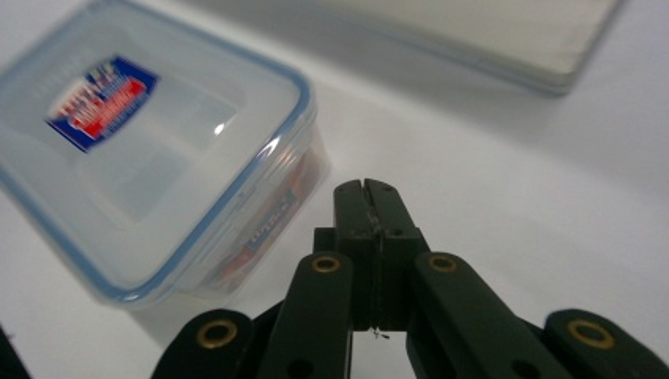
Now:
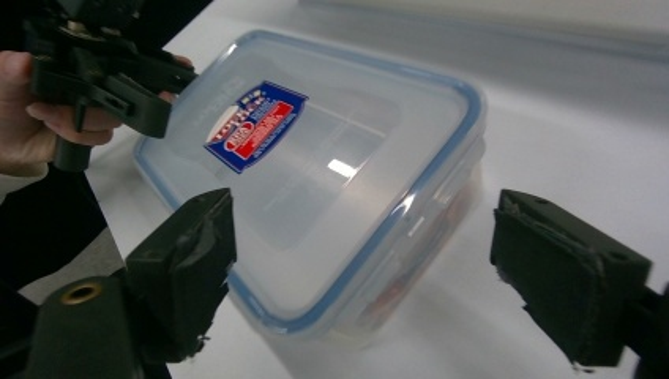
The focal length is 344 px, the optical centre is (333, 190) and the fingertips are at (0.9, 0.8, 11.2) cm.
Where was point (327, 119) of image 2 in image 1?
[178, 100]
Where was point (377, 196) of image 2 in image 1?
[217, 175]
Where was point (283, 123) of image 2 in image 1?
[134, 103]
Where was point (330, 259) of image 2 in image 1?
[172, 232]
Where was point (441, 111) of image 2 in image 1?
[278, 98]
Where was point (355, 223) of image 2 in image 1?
[196, 200]
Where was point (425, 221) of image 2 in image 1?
[258, 197]
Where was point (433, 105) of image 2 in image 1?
[272, 92]
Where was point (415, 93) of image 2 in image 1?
[259, 81]
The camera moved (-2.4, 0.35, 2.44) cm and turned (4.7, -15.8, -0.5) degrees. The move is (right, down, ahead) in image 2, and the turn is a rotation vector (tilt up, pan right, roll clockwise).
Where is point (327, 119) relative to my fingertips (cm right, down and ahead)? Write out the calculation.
Match in image 1: (178, 100)
Lens distortion: small
Corrected for the turn = (178, 100) rotated by (-4.7, 15.8, 0.5) degrees = (284, 135)
Shift in x = 284 - 327 = -43 px
Pixels from centre = 284 - 333 = -49 px
Depth = (focal length * move right - pixels from centre * move ahead) / shift = (344 * (-2.4) - (-49) * 2.44) / (-43) = (-825.6 - (-119.56)) / (-43) = -706.04 / (-43) = 16.4 cm
Right of the camera = (x - centre x) * depth / focal length = (327 - 333) * 16.4 / 344 = -0.3 cm
Down from the camera = (y - centre y) * depth / focal length = (119 - 190) * 16.4 / 344 = -3.4 cm
From the fingertips = (right, down, depth) - fingertips = (-0.3, -3.4, 16.4) - (0.9, 0.8, 11.2) = (-1.2, -4.2, 5.2) cm
Between the fingers? no
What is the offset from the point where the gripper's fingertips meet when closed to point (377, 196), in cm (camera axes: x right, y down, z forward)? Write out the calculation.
Match in image 1: (217, 175)
Lens distortion: small
Corrected for the turn = (217, 175) rotated by (-4.7, 15.8, 0.5) degrees = (316, 203)
Shift in x = 316 - 377 = -61 px
Pixels from centre = 316 - 333 = -17 px
Depth = (focal length * move right - pixels from centre * move ahead) / shift = (344 * (-2.4) - (-17) * 2.44) / (-61) = (-825.6 - (-41.48)) / (-61) = -784.12 / (-61) = 12.9 cm
Right of the camera = (x - centre x) * depth / focal length = (377 - 333) * 12.9 / 344 = 1.7 cm
Down from the camera = (y - centre y) * depth / focal length = (196 - 190) * 12.9 / 344 = 0.2 cm
From the fingertips = (right, down, depth) - fingertips = (1.7, 0.2, 12.9) - (0.9, 0.8, 11.2) = (0.8, -0.6, 1.7) cm
Between the fingers? no
